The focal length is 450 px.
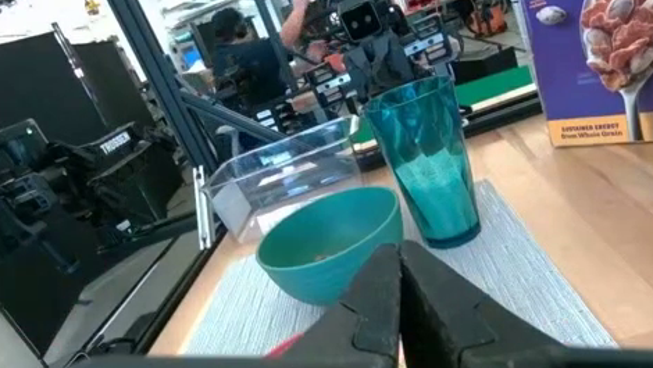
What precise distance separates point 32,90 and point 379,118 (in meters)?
3.663

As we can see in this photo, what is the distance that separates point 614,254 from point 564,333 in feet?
0.319

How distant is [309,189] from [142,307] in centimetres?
265.7

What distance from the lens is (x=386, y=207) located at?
0.455 meters

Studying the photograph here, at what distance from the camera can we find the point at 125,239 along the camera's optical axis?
2.946 ft

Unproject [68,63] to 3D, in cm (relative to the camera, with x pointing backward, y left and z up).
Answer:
(-366.2, 204.2, 95.8)

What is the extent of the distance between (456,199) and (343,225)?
0.130 m

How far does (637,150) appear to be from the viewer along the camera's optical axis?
48.3 cm

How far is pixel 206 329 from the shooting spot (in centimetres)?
49.5

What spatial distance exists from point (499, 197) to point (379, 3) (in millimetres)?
278

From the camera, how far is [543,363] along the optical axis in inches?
1.55

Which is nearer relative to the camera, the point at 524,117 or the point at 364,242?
the point at 364,242

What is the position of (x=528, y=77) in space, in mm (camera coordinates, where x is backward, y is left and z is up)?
(-1894, -868, 459)

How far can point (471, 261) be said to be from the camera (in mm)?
416

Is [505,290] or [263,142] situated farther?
[263,142]

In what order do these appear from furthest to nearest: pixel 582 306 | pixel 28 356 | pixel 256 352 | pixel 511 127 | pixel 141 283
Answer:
pixel 141 283 → pixel 28 356 → pixel 511 127 → pixel 256 352 → pixel 582 306

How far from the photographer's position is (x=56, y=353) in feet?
9.190

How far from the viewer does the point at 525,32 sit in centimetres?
53.0

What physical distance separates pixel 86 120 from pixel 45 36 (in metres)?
0.680

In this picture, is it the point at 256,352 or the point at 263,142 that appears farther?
the point at 263,142

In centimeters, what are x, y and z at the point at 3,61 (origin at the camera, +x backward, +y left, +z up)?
(-319.0, 222.0, 84.0)

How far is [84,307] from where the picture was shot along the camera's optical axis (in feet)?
10.892

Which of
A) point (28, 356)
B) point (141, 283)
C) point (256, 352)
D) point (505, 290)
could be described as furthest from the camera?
point (141, 283)
